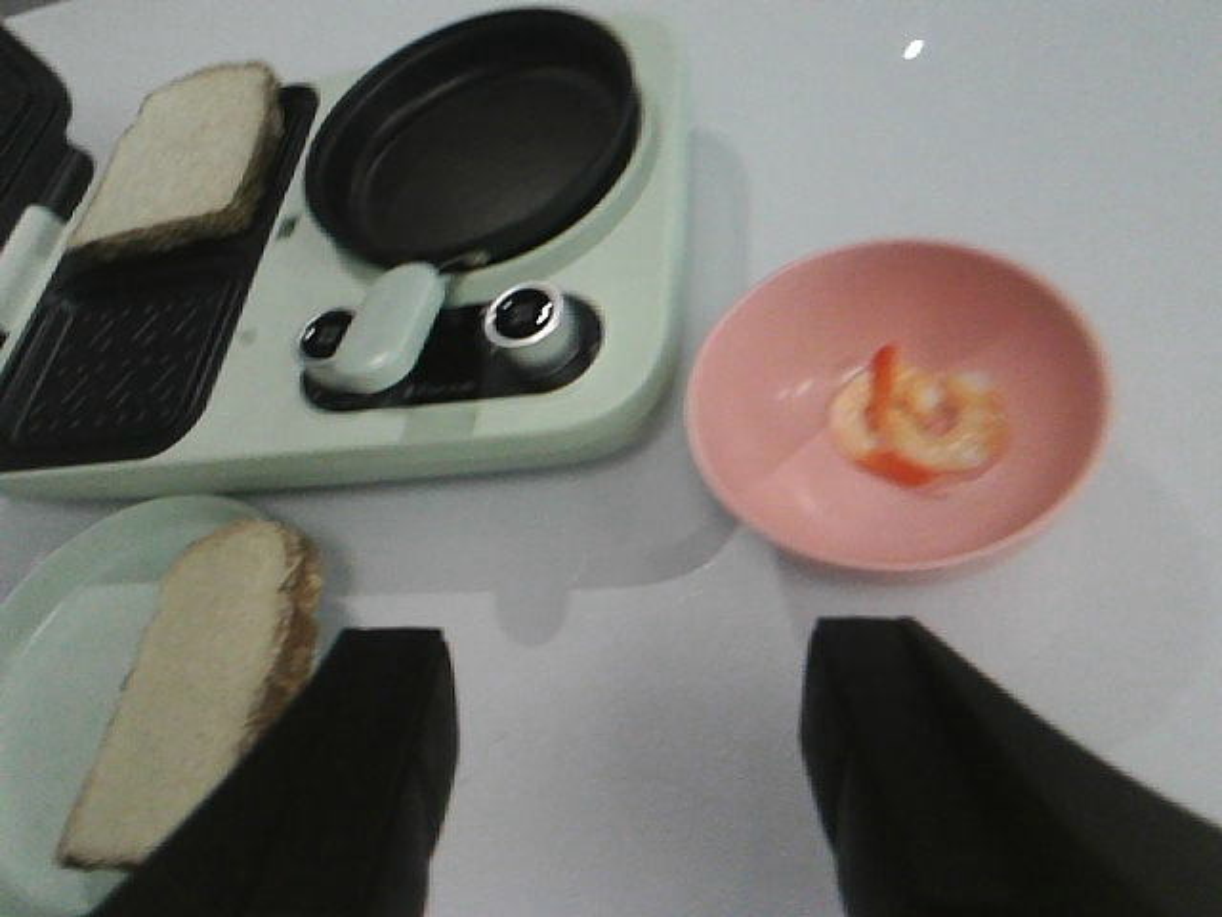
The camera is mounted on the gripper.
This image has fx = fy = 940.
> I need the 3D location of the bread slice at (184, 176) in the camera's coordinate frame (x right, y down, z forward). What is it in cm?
-21.7, -13.3, 48.8
